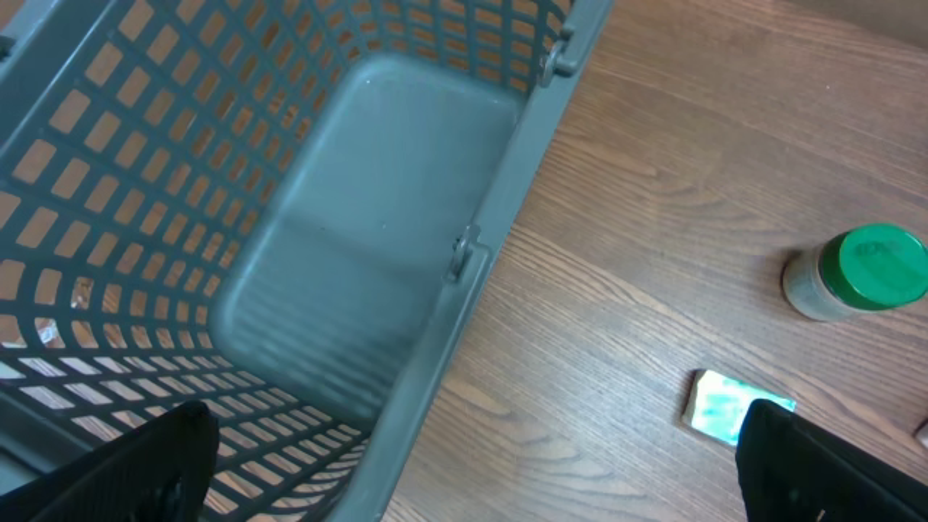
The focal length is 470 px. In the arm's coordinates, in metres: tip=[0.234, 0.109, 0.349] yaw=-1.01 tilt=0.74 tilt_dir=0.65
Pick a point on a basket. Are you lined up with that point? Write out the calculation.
Basket: pixel (434, 334)
Where the gripper would land, going straight down: (492, 405)
Gap right in the image: about -0.017 m
Gap up in the image: about 0.030 m
Image right, in the arm's axes = (cos(yaw), sin(yaw)) = (cos(-1.01), sin(-1.01)) = (0.532, -0.847)
Image up, in the arm's axes = (-sin(yaw), cos(yaw)) = (0.847, 0.532)
Move = gap right * image right + gap up * image up = -0.017 * (0.532, -0.847) + 0.030 * (0.847, 0.532) = (0.016, 0.030) m
Target = tip + move = (0.234, 0.109) + (0.016, 0.030) = (0.250, 0.139) m
Distance to move = sqrt(0.016^2 + 0.030^2) = 0.034 m
Lined up (within 0.02 m)? 0.034 >= 0.02, so no
